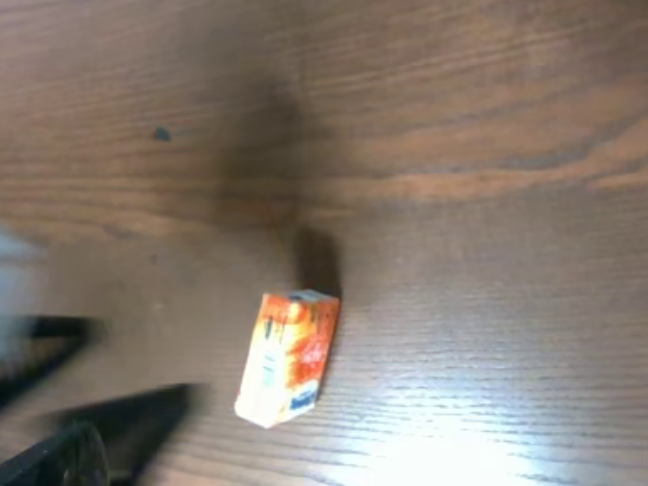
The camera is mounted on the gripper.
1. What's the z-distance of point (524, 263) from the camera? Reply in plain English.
From the look of it, point (524, 263) is 29.7 centimetres from the camera.
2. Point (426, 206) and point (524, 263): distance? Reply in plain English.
The distance of point (426, 206) from point (524, 263) is about 6.6 centimetres.
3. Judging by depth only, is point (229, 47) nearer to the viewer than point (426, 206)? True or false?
False
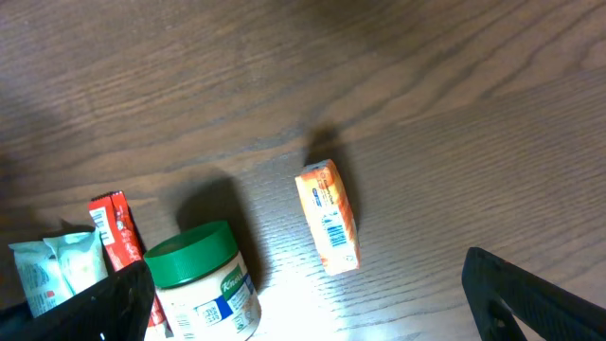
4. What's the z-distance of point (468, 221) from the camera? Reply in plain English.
From the look of it, point (468, 221) is 25.4 centimetres from the camera.
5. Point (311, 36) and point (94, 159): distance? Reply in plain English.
The distance of point (311, 36) from point (94, 159) is about 21.5 centimetres.
